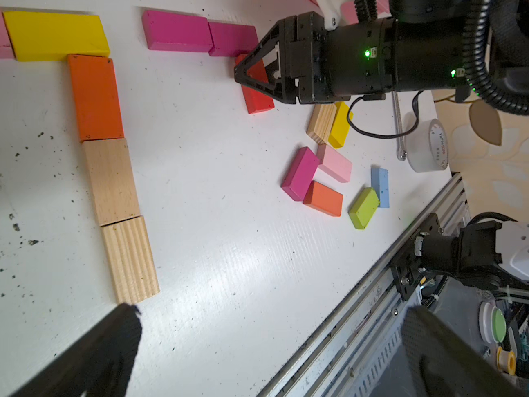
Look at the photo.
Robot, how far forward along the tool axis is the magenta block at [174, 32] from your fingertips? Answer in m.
0.213
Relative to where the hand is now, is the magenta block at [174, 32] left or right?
left
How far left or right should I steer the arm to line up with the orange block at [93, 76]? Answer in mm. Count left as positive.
+136
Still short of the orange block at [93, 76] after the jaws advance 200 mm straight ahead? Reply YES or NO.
NO
